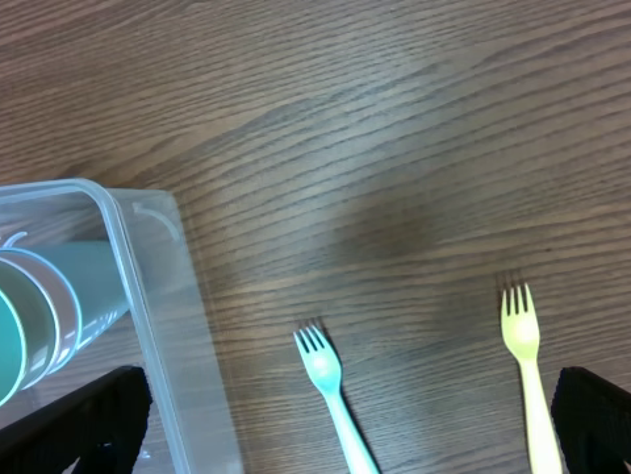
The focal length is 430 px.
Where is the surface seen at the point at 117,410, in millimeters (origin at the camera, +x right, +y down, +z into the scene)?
(-39, 34, 86)

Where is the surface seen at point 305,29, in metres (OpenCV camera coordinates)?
(-0.006, -0.140, 0.288)

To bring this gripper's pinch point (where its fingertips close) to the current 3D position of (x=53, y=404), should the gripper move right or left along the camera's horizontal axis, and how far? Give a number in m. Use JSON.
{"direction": "left", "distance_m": 0.051}

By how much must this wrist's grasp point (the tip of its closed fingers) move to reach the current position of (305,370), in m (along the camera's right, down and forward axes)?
(-0.013, 0.067, 0.232)

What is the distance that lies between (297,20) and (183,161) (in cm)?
12.6

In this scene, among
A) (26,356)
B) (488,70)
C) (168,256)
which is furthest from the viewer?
(168,256)

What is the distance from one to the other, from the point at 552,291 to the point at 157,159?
0.30m

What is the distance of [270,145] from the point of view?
0.30 m

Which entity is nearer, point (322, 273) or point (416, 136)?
point (416, 136)

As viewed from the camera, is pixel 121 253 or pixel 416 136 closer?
pixel 121 253

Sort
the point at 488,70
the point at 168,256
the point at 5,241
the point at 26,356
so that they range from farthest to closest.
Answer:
1. the point at 5,241
2. the point at 168,256
3. the point at 488,70
4. the point at 26,356

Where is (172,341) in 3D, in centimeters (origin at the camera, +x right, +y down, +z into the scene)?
(-10.9, 8.0, 33.6)

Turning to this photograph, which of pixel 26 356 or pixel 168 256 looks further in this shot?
pixel 168 256

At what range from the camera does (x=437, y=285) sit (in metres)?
0.30

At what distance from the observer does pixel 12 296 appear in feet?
0.69

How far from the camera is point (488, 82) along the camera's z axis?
27.6 cm

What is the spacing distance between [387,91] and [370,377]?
0.21 metres

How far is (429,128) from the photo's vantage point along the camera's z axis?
0.29 metres

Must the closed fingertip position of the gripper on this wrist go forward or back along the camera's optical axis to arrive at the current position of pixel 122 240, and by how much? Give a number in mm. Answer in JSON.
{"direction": "forward", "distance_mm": 129}

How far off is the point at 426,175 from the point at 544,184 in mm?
81

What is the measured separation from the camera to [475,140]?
28.3 centimetres

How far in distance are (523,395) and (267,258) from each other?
0.702 feet

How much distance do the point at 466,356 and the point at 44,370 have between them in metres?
0.26

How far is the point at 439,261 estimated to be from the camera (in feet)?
0.98

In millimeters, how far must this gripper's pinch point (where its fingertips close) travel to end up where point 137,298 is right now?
166

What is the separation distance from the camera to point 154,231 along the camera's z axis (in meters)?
0.31

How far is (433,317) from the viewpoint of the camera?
307mm
